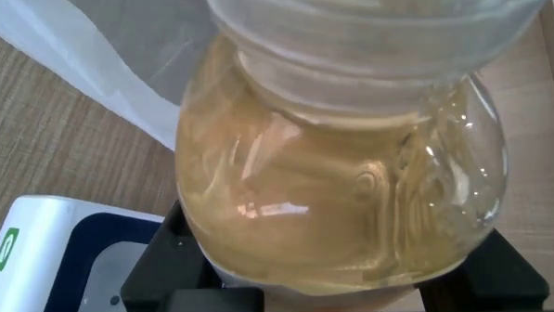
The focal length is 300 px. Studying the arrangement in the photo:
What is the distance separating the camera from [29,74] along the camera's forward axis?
0.16 meters

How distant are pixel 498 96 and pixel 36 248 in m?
0.39

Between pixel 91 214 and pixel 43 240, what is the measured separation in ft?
0.06

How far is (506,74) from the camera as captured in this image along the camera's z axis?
1.023ft

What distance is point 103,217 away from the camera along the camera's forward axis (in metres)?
0.13

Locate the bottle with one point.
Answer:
(340, 196)

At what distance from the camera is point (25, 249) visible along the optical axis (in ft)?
0.40

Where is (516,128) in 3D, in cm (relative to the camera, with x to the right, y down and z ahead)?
(23.6, -2.7, 28.9)

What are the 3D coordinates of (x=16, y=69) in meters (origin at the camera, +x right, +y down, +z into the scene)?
(-0.138, -0.046, 0.159)

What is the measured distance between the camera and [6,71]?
15.6 cm

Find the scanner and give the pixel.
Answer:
[32,228]

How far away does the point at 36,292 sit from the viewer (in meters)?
0.12

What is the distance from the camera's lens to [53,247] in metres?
0.12

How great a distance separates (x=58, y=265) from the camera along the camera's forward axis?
4.78 inches

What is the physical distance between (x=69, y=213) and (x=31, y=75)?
91 mm
